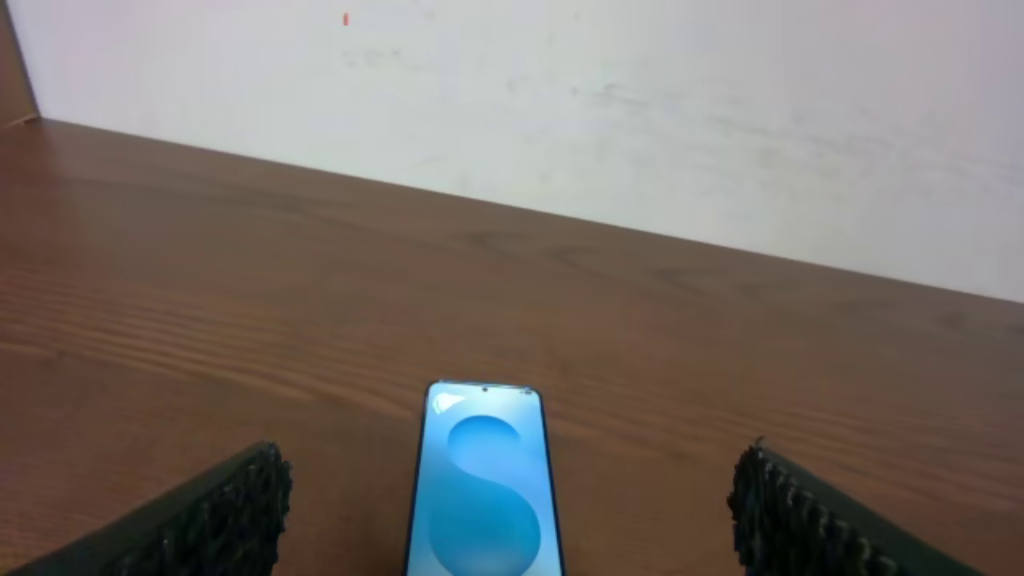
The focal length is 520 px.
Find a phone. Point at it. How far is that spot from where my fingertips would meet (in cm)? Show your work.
Where the fingertips would meet: pixel (510, 472), depth ~ 9.5 cm
Phone: pixel (485, 512), depth ~ 26.7 cm
Forward = object depth - fingertip depth = 26.7 - 9.5 = 17.2 cm
Right of the fingertips ~ -1.5 cm
Down from the fingertips ~ 8.2 cm
Total distance = sqrt(forward**2 + right**2 + down**2) = sqrt(17.2**2 + (-1.5)**2 + 8.2**2) = 19.1 cm
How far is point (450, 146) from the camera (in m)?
0.599
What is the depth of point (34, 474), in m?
0.252
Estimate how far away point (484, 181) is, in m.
0.618
